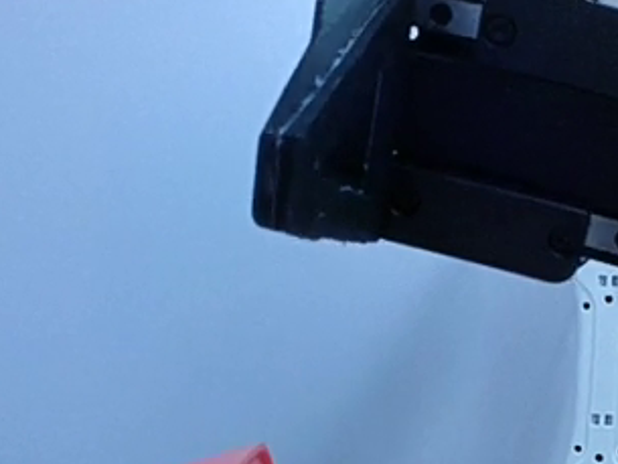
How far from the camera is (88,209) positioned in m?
0.83

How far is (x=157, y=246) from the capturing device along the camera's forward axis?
2.660ft

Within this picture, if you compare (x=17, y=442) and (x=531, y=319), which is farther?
(x=17, y=442)

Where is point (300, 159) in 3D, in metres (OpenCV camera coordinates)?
(-0.001, -0.010, 0.102)

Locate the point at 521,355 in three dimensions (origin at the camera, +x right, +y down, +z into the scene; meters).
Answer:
(0.227, 0.129, 0.732)

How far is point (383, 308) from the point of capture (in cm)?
76.1

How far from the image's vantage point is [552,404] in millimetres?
726

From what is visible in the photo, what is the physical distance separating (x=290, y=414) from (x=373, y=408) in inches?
3.72

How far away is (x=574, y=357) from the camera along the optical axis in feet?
2.36

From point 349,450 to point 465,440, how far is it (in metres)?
0.13

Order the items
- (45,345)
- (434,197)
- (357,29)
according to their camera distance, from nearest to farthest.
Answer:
(357,29) < (434,197) < (45,345)

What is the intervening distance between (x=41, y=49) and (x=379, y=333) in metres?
0.54

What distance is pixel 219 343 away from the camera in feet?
2.62

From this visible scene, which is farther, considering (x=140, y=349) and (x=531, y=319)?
(x=140, y=349)

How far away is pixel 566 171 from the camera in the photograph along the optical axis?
15.5 centimetres

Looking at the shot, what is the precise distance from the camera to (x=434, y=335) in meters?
0.75

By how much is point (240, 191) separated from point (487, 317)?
300 millimetres

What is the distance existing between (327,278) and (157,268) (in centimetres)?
19.9

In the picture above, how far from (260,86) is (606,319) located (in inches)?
17.98

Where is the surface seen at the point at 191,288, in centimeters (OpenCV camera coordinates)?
(-13.3, 6.3, 80.4)

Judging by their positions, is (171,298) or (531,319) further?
(171,298)

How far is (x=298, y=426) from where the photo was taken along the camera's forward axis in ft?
2.57

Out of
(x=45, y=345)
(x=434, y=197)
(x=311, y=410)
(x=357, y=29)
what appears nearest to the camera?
(x=357, y=29)
